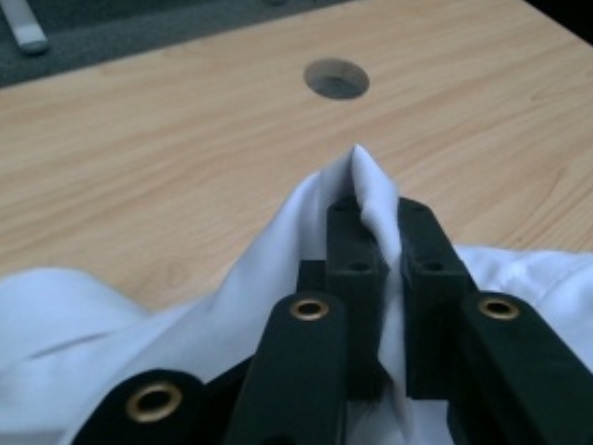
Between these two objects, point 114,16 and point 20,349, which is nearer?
point 20,349

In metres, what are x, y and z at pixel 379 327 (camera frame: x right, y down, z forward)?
(0.015, 0.019, 0.083)

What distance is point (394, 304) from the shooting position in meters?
0.085

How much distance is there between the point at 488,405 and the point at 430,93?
0.319 meters

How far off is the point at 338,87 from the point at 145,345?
23.7cm

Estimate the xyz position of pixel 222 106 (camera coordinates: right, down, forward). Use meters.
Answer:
(-0.049, -0.079, 0.318)

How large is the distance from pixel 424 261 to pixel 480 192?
234mm

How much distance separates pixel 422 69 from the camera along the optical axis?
36.3 centimetres

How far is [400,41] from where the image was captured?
0.383 meters

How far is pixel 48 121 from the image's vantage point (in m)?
0.296

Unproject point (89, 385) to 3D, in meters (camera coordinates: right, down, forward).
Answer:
(-0.069, 0.055, 0.163)

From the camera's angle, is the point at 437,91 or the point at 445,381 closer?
the point at 445,381

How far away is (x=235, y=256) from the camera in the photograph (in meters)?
0.252

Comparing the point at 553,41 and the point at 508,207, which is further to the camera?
the point at 553,41

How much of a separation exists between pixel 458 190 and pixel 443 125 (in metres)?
0.060

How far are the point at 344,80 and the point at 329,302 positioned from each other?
301 millimetres

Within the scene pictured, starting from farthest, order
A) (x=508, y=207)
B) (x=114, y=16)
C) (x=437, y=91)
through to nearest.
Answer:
1. (x=114, y=16)
2. (x=437, y=91)
3. (x=508, y=207)

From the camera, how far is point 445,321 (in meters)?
0.078

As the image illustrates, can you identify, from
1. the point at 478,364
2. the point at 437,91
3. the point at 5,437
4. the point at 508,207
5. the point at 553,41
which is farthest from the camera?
the point at 553,41

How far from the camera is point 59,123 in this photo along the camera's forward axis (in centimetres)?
29.6

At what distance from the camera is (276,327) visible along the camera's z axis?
2.70 inches

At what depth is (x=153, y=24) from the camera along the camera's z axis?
55.12 inches

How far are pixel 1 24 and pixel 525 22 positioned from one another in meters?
1.430
